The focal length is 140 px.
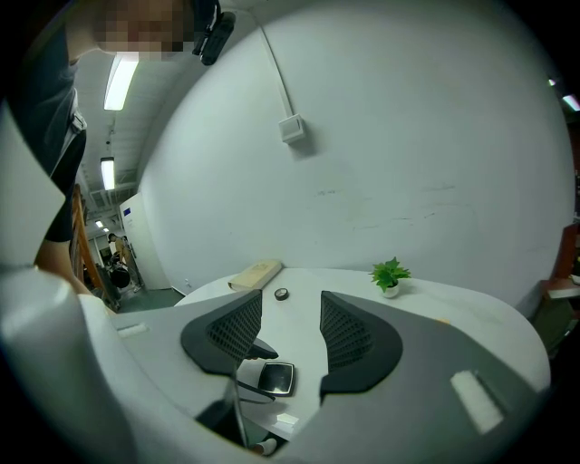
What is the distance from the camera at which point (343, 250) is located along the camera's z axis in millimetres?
524

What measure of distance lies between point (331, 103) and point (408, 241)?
576 millimetres

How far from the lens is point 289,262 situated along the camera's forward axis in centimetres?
65.1

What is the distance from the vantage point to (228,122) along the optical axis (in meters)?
0.58

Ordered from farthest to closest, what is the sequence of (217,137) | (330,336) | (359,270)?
(217,137) > (359,270) > (330,336)

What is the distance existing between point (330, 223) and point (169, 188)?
150.2 cm

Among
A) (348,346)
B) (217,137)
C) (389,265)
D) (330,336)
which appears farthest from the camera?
(217,137)

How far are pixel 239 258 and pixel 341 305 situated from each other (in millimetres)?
822

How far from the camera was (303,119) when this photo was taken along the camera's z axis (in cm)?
44.3

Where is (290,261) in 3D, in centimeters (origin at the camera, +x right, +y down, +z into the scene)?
(0.1, 16.3, 64.7)

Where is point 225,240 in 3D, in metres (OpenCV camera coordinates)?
(-0.418, 0.083, 0.826)

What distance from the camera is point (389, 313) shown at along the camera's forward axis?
0.06 m

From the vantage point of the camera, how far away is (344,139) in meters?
0.41

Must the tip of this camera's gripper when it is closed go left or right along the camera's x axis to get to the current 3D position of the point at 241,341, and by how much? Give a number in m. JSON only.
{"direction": "left", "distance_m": 0.027}

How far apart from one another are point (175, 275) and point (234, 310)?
260.1 centimetres

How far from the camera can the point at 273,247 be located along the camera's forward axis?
2.195ft

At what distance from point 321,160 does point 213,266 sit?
1.07m

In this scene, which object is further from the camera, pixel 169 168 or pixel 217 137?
pixel 169 168

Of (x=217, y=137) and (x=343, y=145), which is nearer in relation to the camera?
(x=343, y=145)

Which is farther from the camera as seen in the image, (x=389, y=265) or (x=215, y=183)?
(x=215, y=183)

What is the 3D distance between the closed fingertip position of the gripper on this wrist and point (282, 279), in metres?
0.50

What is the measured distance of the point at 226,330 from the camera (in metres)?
0.07

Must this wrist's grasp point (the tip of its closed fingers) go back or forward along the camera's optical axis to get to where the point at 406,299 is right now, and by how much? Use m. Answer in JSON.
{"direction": "forward", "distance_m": 0.179}

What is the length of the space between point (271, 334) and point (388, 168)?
62.0cm

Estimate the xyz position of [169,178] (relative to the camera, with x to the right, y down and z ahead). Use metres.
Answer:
(-1.191, -0.479, 1.038)

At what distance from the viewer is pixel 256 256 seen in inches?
28.99

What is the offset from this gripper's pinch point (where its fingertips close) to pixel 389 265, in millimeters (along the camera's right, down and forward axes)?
(289, 54, 227)
